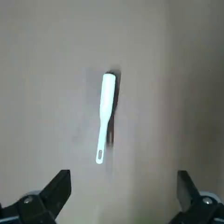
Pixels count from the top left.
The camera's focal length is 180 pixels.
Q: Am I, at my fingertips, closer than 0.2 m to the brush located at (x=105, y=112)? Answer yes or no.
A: no
